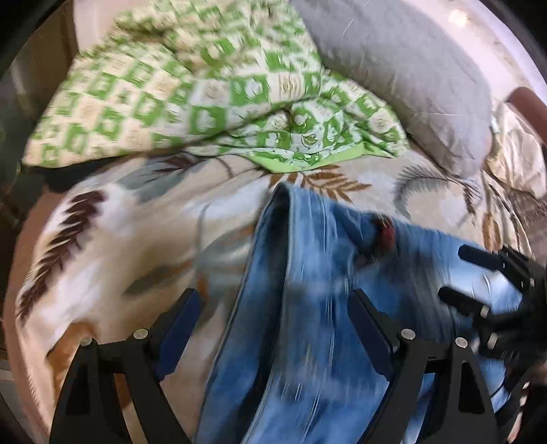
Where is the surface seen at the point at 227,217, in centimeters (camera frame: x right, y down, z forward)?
(-4.7, -1.9, 21.5)

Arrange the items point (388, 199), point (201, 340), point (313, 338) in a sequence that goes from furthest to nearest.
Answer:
point (388, 199) → point (201, 340) → point (313, 338)

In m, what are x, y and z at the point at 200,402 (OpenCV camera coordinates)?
(-0.060, 0.139, 0.127)

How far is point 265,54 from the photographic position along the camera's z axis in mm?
185

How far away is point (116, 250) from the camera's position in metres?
0.178

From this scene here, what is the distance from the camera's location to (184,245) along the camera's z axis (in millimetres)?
193

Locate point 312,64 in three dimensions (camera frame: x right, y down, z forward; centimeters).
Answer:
(5.6, -24.0, 22.0)

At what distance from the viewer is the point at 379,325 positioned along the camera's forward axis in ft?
0.243

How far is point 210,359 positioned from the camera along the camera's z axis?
14.9cm

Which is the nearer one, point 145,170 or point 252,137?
point 145,170

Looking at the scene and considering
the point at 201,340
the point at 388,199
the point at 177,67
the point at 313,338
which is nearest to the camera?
the point at 313,338

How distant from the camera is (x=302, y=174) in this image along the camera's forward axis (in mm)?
257

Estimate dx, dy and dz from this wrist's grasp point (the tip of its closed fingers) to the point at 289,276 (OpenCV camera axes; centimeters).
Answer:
(1.2, -0.5, 2.3)

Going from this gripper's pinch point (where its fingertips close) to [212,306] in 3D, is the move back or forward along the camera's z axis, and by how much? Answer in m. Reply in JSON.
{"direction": "forward", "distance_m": 0.042}

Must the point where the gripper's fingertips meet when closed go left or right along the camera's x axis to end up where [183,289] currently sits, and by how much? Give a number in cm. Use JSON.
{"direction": "left", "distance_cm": 8.0}

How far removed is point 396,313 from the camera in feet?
0.495

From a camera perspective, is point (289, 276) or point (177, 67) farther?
point (177, 67)

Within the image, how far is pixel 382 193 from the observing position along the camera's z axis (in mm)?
277

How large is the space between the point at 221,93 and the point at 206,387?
286 millimetres

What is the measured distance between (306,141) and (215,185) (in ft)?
0.415

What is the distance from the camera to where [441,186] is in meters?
0.326

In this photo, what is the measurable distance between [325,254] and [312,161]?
0.480 ft

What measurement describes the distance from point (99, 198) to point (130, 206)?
0.146 ft

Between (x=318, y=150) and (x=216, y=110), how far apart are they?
0.142m

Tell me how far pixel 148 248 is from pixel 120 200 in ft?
0.217

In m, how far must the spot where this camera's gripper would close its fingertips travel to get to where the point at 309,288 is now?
0.037

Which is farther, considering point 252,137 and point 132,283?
point 252,137
